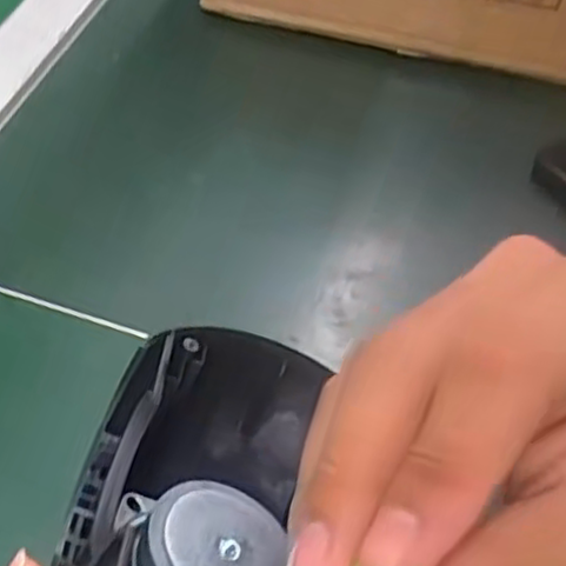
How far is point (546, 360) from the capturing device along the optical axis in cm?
16.3

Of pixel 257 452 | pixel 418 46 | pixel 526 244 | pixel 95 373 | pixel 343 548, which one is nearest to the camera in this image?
pixel 343 548

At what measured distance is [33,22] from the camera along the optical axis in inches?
19.00

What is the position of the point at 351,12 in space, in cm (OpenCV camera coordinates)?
(3.5, -14.9, 47.2)

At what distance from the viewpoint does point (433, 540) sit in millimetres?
157

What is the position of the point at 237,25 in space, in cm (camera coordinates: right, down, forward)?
(-2.9, -15.4, 50.3)

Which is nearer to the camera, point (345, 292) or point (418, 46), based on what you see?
point (345, 292)

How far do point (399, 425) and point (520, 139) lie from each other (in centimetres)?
36.6

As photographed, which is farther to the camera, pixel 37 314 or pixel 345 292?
pixel 345 292

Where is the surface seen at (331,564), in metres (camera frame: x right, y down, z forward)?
(0.009, 0.056, 0.163)

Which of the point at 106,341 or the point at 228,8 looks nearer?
the point at 106,341

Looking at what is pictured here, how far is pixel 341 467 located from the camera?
0.17m

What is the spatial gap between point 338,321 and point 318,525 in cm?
19.2

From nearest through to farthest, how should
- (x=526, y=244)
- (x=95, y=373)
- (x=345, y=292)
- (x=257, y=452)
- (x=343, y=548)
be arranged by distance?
(x=343, y=548) → (x=526, y=244) → (x=257, y=452) → (x=95, y=373) → (x=345, y=292)

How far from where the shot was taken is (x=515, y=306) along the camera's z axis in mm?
179

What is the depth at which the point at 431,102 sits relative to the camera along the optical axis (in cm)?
50.0

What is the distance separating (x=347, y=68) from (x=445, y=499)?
0.38 m

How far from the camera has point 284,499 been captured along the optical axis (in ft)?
0.88

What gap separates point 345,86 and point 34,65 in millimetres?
185

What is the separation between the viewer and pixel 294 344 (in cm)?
34.7

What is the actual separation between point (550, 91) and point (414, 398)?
0.35 m

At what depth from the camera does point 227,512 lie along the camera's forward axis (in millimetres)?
221
